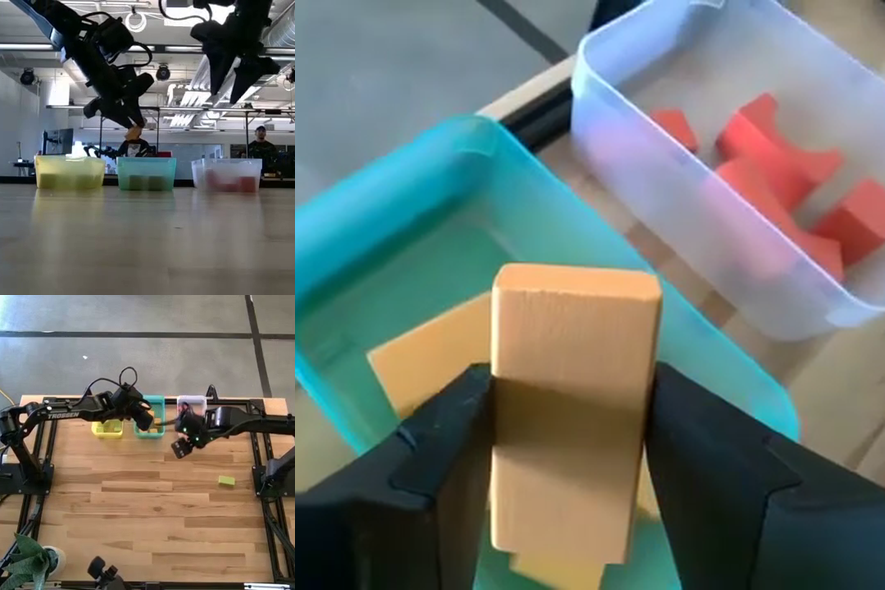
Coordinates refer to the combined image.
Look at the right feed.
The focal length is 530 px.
[INFO] closest to claw, the teal bin @ (336, 268) or the orange block @ (571, 416): The orange block.
